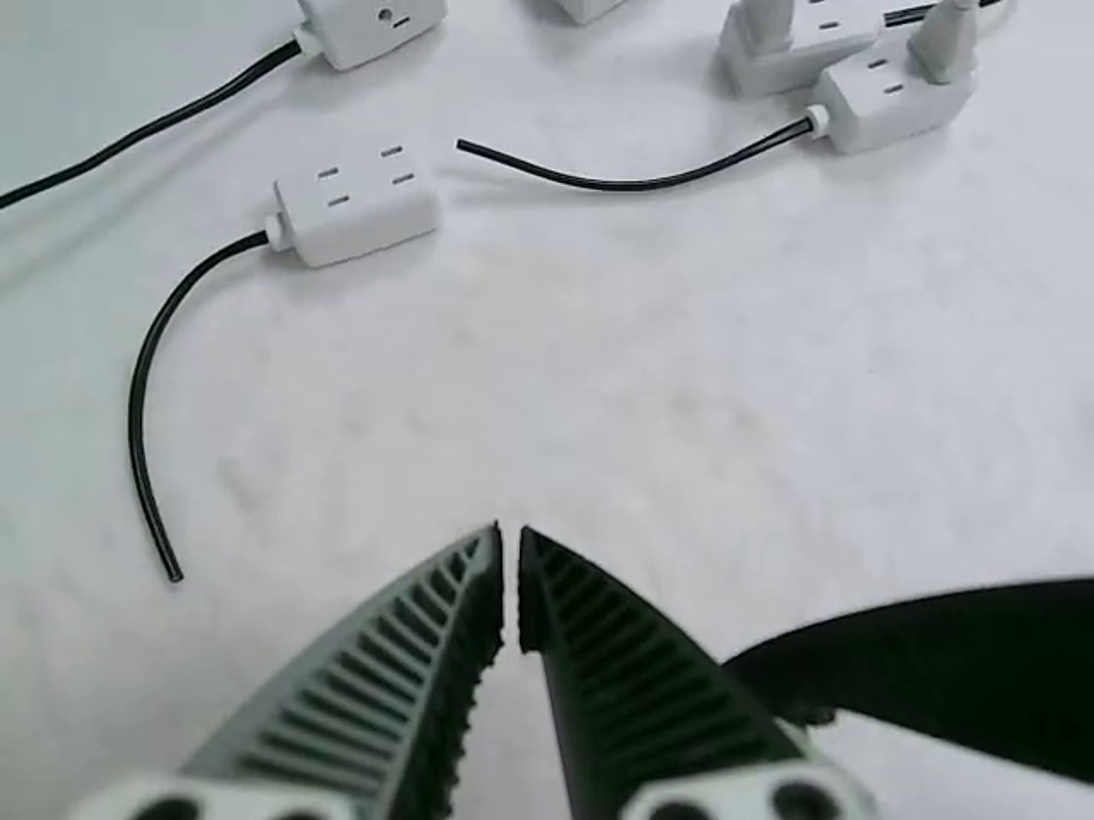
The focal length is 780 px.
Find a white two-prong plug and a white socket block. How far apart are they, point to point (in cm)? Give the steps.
White two-prong plug: pixel (776, 46), depth ≈ 24.0 cm
White socket block: pixel (879, 98), depth ≈ 23.4 cm
Offset in the image plane ≈ 3.4 cm
Depth offset = 24.0 - 23.4 = 0.6 cm
Total distance = √(offset in the image plane² + depth offset²) = √(3.4² + 0.6²) = 3.5 cm
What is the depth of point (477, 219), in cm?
22.9
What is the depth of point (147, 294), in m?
0.228
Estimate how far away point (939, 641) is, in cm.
7.7
